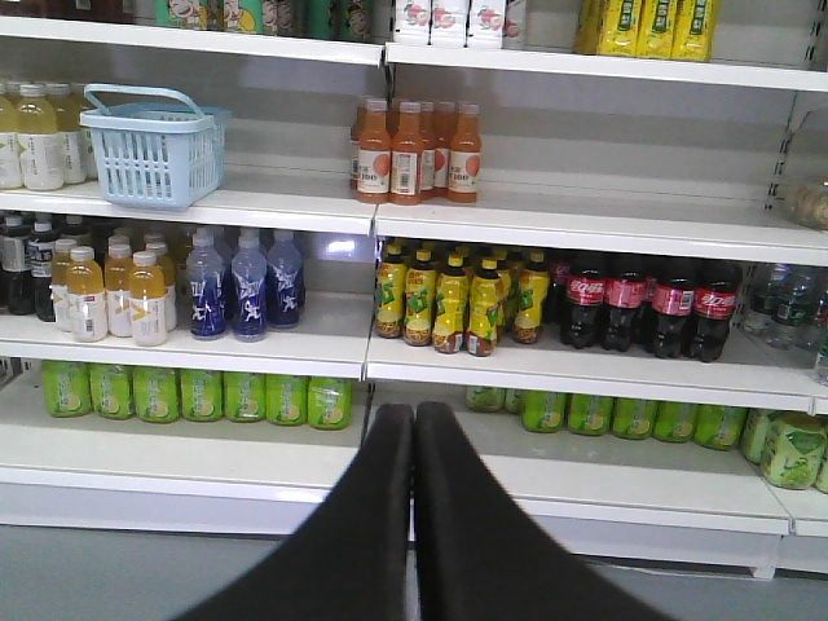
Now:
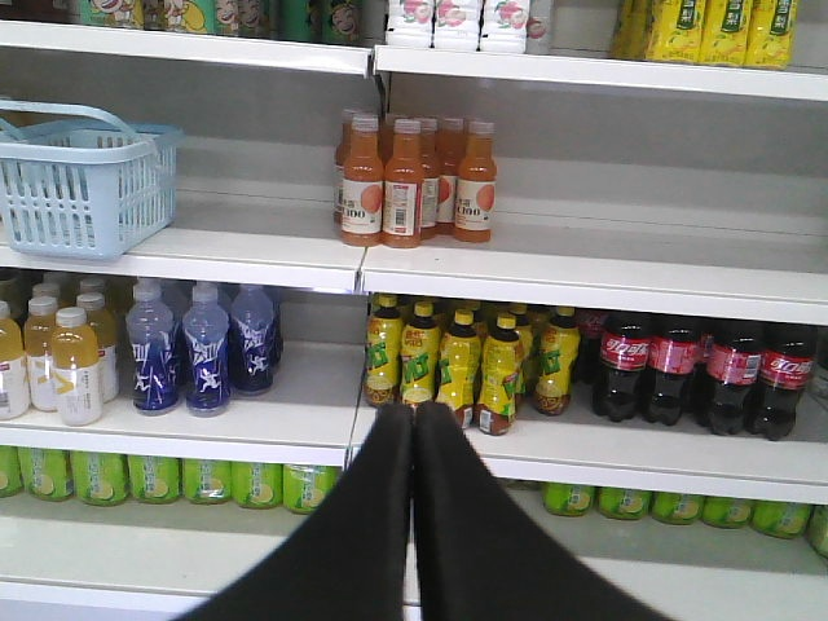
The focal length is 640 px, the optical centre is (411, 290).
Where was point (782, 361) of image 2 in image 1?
[710, 296]
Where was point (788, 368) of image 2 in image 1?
[715, 301]
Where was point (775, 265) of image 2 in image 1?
[704, 214]
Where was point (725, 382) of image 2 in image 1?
[665, 314]
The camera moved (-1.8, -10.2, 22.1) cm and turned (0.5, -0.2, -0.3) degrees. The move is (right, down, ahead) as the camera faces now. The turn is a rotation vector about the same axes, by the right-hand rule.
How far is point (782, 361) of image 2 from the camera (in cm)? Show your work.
Match in image 1: (710, 296)
Lens distortion: small
With the camera's turn undone = (710, 296) rotated by (-0.5, 0.2, 0.3) degrees = (713, 303)
Shift in x = 713 - 782 = -69 px
Pixels from centre = 713 - 411 = 302 px
Depth = (focal length * move right - pixels from centre * move ahead) / shift = (640 * (-1.8) - 302 * 22.1) / (-69) = (-1152 - 6674.2) / (-69) = -7826.2 / (-69) = 113.4 cm
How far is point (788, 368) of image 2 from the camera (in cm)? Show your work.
Match in image 1: (715, 301)
Lens distortion: small
With the camera's turn undone = (715, 301) rotated by (-0.5, 0.2, 0.3) degrees = (718, 308)
Shift in x = 718 - 788 = -70 px
Pixels from centre = 718 - 411 = 307 px
Depth = (focal length * move right - pixels from centre * move ahead) / shift = (640 * (-1.8) - 307 * 22.1) / (-70) = (-1152 - 6784.7) / (-70) = -7936.7 / (-70) = 113.4 cm
